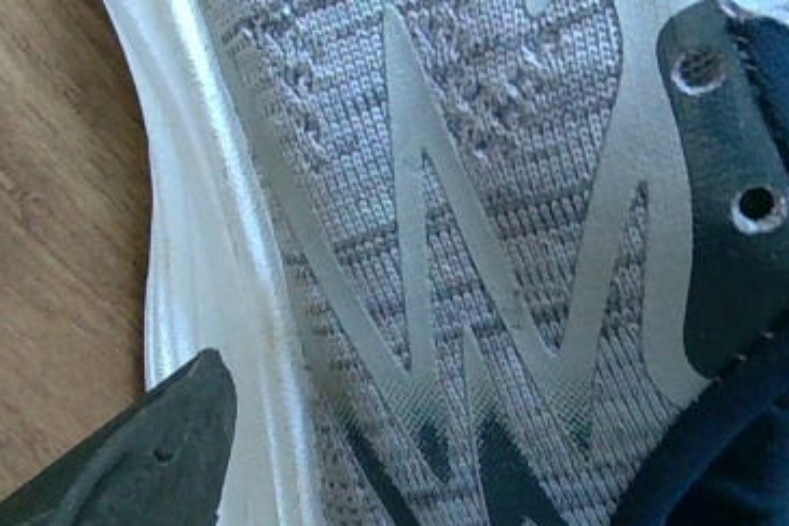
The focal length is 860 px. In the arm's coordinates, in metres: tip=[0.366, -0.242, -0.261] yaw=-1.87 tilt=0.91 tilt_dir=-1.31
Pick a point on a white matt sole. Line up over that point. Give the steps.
White matt sole: at (177, 149)
Where the gripper would land: (572, 381)
Offset right in the image ≈ -0.015 m
Offset up in the image ≈ 0.025 m
Image right, in the arm's axes = (cos(yaw), sin(yaw)) = (cos(-1.87), sin(-1.87)) = (-0.295, -0.956)
Image up, in the arm's axes = (-sin(yaw), cos(yaw)) = (0.956, -0.295)
Move = offset right × image right + offset up × image up = -0.015 × (-0.295, -0.956) + 0.025 × (0.956, -0.295) = (0.028, 0.007) m
Target = tip + move = (0.366, -0.242) + (0.028, 0.007) = (0.394, -0.235) m
Distance to move = √(0.028² + 0.007²) = 0.029 m
Lined up before moving (within 0.02 m)? 0.029 ≥ 0.02, so no
